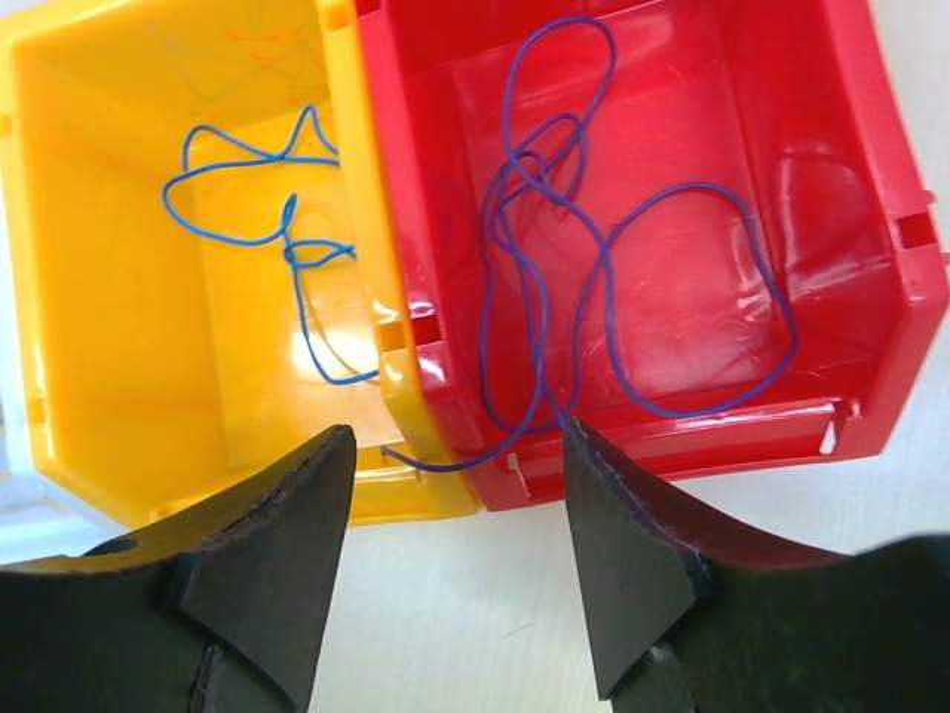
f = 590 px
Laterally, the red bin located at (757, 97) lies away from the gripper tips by 4 inches right.
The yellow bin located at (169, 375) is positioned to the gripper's left.
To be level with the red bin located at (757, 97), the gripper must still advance 4 inches.
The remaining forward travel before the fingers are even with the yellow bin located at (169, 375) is 2 inches.
